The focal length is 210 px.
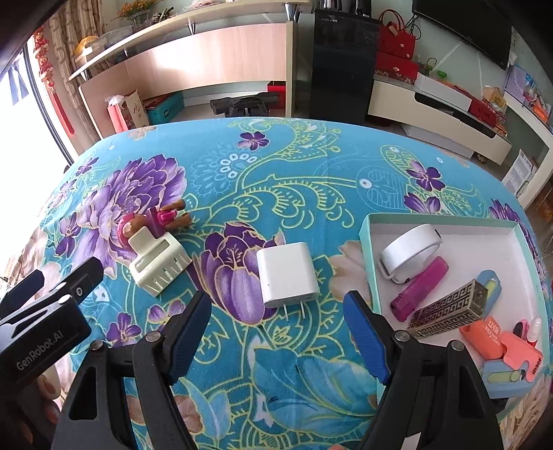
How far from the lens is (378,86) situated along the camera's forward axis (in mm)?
832

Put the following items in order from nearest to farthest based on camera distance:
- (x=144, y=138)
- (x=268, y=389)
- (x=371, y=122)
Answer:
(x=268, y=389)
(x=144, y=138)
(x=371, y=122)

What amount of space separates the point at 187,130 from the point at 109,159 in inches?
6.75

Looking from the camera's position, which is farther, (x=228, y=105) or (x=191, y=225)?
(x=228, y=105)

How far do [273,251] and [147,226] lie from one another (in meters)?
0.119

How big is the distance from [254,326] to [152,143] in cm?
34.2

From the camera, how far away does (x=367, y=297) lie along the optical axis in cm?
16.1

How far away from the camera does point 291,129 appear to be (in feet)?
0.924

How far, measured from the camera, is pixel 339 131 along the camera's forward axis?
28.1cm

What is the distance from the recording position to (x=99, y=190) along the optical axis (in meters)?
0.245

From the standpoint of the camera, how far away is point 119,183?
9.82 inches

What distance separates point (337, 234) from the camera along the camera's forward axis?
0.196m

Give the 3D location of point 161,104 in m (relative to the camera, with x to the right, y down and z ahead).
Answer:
(-0.796, -0.933, 1.113)

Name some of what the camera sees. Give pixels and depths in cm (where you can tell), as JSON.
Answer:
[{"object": "white band", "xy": [411, 251]}, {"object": "white charger plug", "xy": [288, 275], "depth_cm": 15.1}, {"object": "white hair clip", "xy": [160, 265], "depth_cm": 15.1}, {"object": "patterned case", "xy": [448, 313], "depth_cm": 9.2}, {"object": "magenta lighter", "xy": [420, 289], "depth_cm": 14.9}, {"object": "teal-rimmed box", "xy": [368, 239], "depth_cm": 15.9}]

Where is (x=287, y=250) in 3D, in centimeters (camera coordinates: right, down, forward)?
(0.9, 0.9, 16.1)

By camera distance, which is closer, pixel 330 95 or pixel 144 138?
pixel 144 138

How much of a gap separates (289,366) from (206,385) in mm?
65

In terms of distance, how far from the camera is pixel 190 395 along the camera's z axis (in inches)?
4.70
